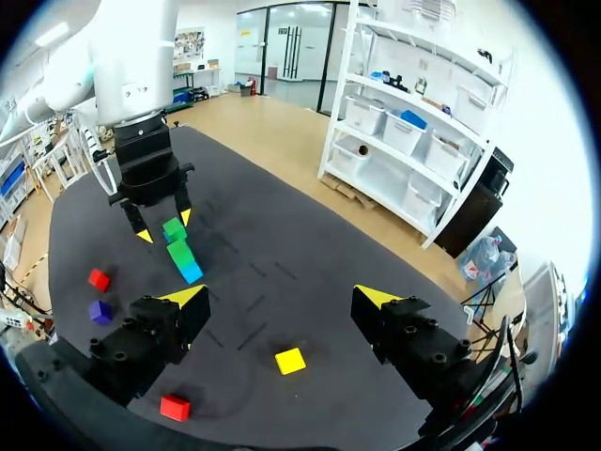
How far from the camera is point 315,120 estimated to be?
2806 millimetres

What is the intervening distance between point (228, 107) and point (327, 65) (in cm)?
182.7

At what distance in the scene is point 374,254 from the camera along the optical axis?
36.8 centimetres

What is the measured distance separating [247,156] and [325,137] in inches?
43.46

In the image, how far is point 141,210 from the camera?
37.8 centimetres

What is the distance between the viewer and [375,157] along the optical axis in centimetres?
172.9

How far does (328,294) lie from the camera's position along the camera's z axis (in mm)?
305

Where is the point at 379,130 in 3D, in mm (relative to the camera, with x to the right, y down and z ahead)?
(687, -663, 1264)

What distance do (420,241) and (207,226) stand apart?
1593 millimetres

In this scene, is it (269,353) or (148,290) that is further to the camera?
(148,290)

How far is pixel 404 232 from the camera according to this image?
4.633 feet

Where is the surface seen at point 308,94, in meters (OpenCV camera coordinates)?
(0.369, -2.223, 3.035)

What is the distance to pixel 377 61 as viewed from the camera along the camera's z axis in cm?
115.6

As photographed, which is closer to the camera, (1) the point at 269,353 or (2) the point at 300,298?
(1) the point at 269,353

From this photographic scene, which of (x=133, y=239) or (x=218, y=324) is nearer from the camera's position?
(x=218, y=324)

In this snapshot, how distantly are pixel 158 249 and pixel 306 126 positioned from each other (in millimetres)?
2707

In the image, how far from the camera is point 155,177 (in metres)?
0.18

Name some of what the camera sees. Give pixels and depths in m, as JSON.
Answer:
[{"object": "yellow cube", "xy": [290, 360], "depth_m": 0.204}]
